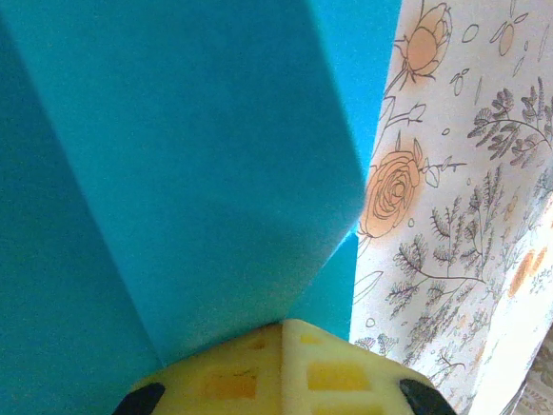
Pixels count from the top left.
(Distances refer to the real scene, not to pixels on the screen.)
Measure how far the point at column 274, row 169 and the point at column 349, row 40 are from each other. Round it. Roughly 3 cm.
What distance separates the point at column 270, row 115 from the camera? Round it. Roughly 6 cm.
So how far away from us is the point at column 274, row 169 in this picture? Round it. Roughly 7 cm.
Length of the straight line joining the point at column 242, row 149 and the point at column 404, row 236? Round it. Roughly 8 cm.
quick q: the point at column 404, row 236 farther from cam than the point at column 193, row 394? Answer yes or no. Yes.
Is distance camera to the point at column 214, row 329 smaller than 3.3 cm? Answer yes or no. No.
